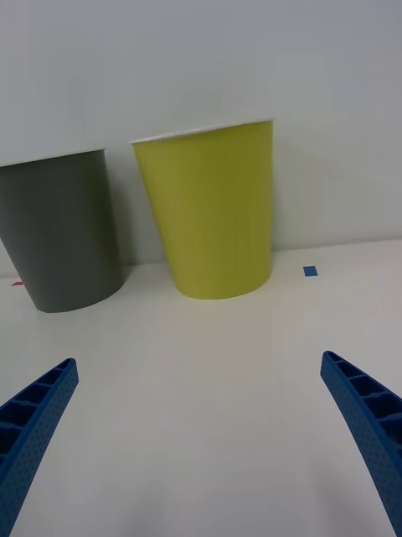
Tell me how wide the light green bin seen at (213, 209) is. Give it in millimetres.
~171 mm

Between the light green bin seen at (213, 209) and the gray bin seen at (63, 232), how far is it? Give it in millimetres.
~224 mm

